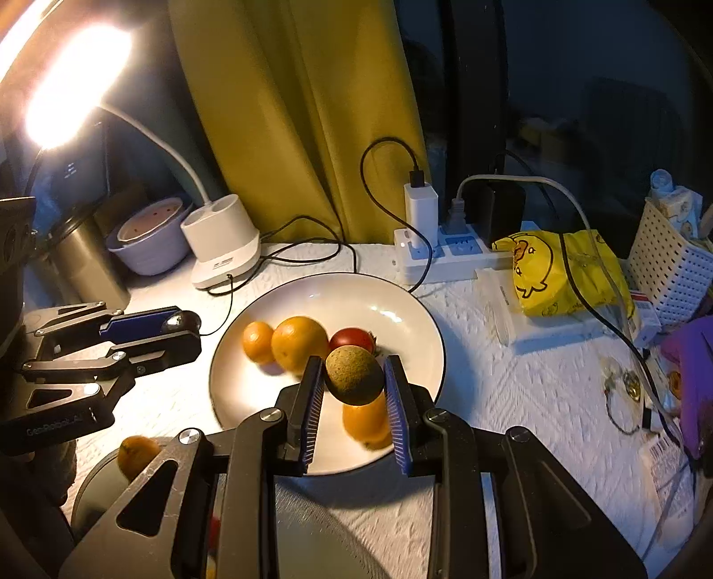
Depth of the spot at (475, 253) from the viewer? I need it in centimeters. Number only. 25.7
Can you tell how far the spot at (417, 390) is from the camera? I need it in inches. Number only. 3.8
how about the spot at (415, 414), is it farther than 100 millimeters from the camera no
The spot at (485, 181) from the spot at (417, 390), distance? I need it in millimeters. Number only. 219
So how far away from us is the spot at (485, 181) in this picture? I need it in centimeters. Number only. 22.8
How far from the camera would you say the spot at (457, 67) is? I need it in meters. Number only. 0.209
